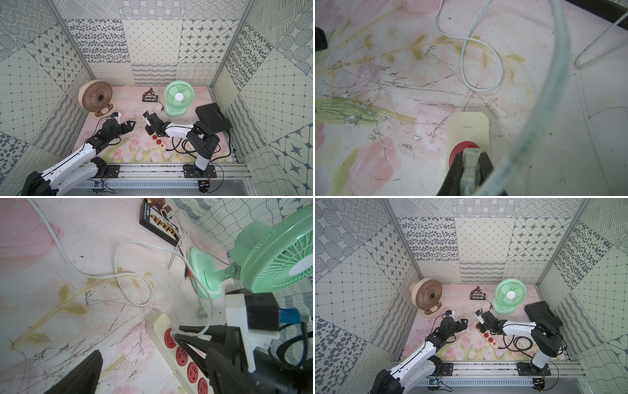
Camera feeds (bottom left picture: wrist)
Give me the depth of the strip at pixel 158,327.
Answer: Depth: 8.5 inches.
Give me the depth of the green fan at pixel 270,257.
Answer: Depth: 8.9 inches.
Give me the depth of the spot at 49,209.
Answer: Depth: 7.2 inches.
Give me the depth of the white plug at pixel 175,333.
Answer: Depth: 8.4 inches.
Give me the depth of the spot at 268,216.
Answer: Depth: 21.6 inches.
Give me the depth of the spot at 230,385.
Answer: Depth: 2.7 inches.
